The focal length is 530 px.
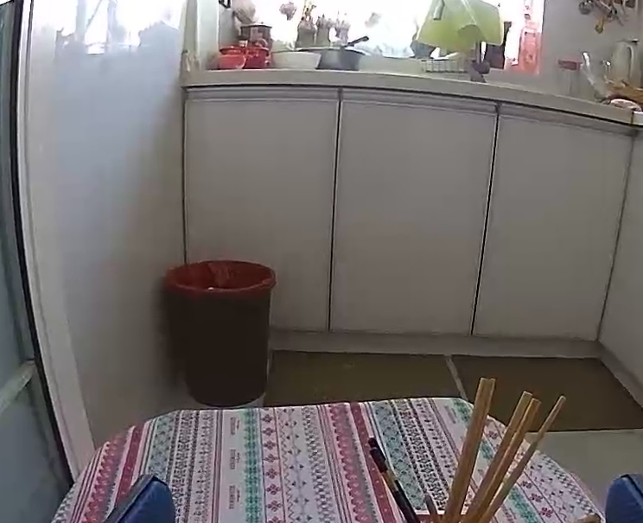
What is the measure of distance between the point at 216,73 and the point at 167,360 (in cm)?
71.6

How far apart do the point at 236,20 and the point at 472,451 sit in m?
1.735

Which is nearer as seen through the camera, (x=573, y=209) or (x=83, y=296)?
(x=83, y=296)

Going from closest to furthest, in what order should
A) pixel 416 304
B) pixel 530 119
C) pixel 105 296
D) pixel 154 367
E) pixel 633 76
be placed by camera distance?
1. pixel 105 296
2. pixel 154 367
3. pixel 530 119
4. pixel 416 304
5. pixel 633 76

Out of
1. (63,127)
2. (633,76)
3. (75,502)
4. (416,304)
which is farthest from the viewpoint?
(633,76)

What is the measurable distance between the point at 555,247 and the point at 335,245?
60.3 centimetres

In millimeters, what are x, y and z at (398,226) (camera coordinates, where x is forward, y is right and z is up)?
(1381, 199, 94)

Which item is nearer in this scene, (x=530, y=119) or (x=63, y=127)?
(x=63, y=127)

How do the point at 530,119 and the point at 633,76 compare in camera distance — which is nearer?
the point at 530,119

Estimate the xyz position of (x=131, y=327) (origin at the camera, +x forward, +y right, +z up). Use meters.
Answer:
(1.001, -0.375, -0.119)

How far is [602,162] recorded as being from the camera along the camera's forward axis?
129.7 centimetres

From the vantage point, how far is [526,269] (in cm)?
139.7

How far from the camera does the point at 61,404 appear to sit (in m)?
0.533

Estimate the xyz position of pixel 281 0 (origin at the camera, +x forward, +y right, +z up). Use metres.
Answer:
(1.768, -0.168, 0.945)

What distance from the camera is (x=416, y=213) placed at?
4.490 ft

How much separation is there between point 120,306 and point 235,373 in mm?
378

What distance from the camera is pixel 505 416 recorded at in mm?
1197

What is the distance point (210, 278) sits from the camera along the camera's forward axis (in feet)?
4.434

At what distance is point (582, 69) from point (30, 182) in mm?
1762

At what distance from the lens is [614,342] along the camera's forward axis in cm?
133.9

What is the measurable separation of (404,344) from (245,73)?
2.799 ft

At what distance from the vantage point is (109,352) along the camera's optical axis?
2.852 ft

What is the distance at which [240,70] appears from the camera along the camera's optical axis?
4.156 feet
